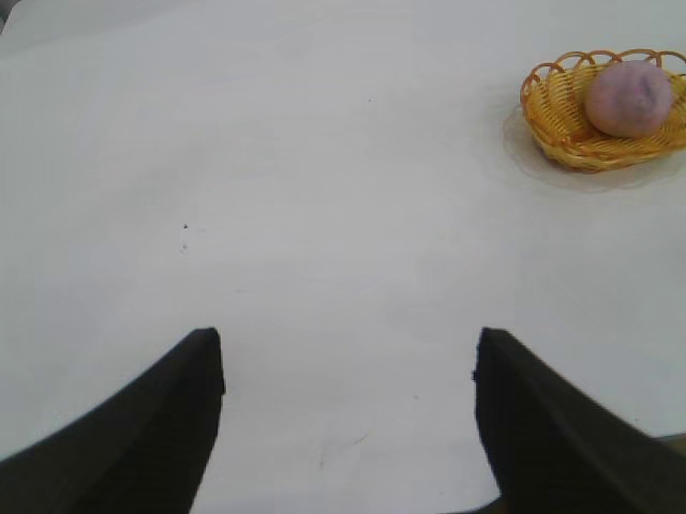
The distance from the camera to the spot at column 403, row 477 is 32.3 centimeters.
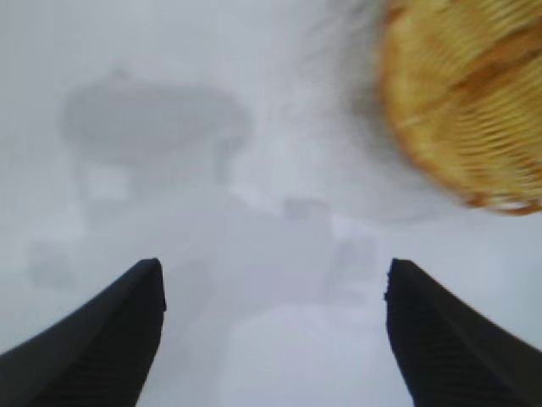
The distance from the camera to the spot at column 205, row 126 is 21.3 centimeters.
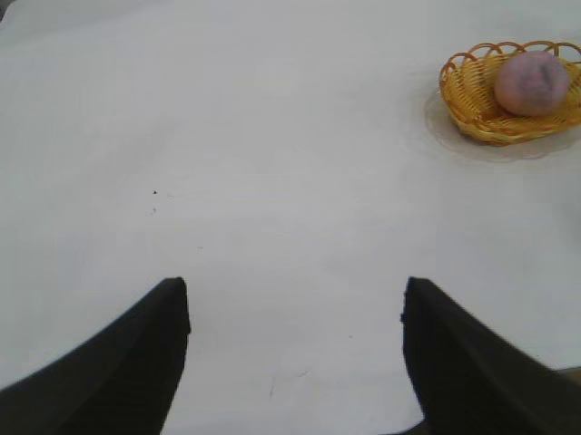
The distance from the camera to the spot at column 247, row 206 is 41.5 centimeters.
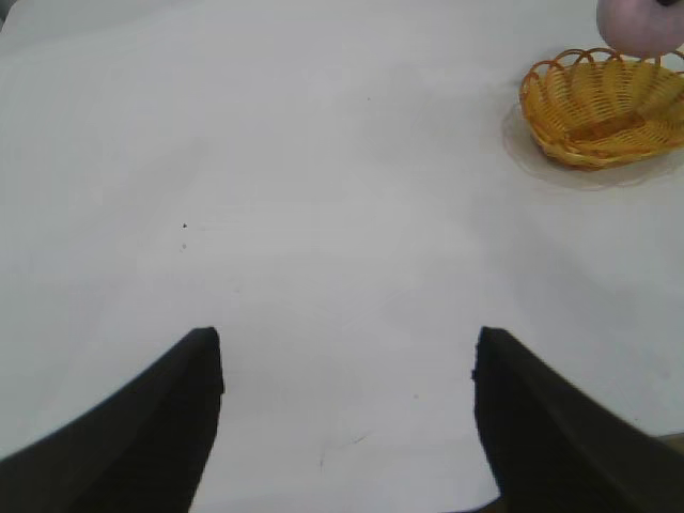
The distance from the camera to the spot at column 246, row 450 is 32.9 centimeters.
